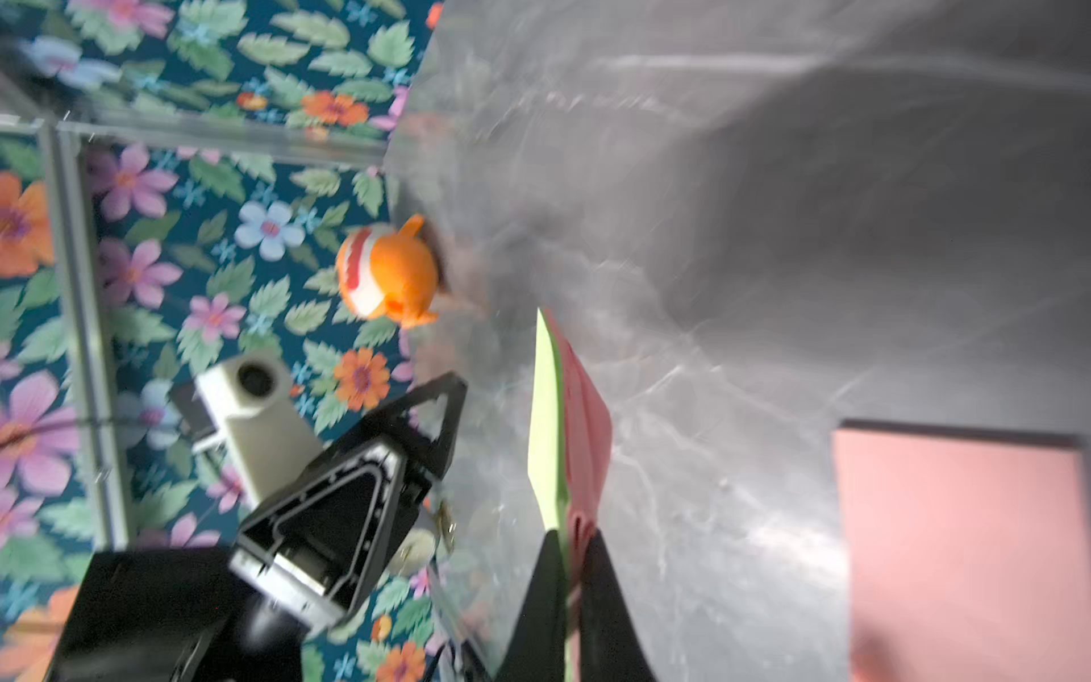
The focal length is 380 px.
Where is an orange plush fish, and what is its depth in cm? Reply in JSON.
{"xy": [388, 273], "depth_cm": 45.9}
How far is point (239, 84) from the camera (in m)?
0.499
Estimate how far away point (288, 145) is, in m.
0.635
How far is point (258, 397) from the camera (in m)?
0.213
